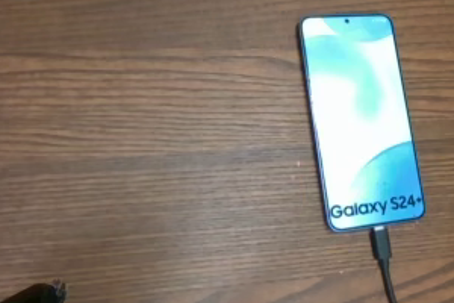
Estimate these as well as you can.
The longest measurement of the phone is around 6.2 in.
